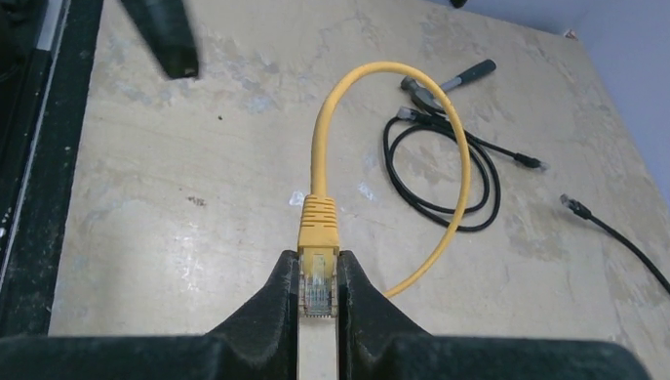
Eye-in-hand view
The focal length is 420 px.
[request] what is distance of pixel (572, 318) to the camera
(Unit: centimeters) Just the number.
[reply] 42.1
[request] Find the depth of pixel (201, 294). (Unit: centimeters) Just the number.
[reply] 30.8
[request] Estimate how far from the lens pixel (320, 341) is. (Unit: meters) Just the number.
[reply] 0.082
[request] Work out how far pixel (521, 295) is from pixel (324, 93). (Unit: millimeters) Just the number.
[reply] 286
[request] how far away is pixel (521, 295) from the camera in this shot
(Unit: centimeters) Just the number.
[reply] 41.3
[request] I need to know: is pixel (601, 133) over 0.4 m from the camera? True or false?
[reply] true
